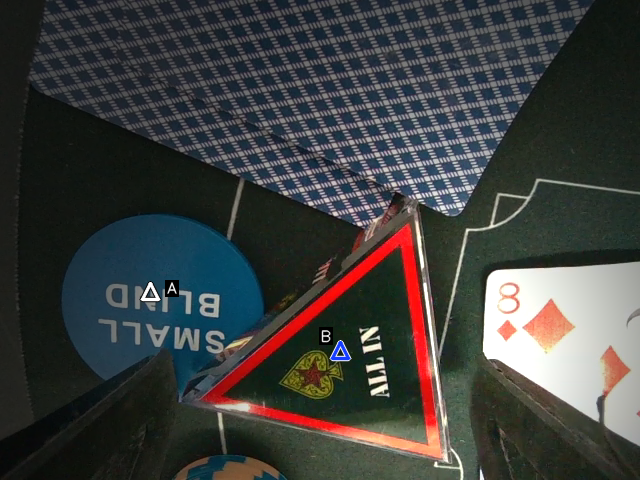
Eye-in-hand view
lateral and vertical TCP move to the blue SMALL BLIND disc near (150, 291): Left by 0.041m; up by 0.020m
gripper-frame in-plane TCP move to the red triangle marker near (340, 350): Right by 0.004m; up by 0.011m
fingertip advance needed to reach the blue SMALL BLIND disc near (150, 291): 0.007m
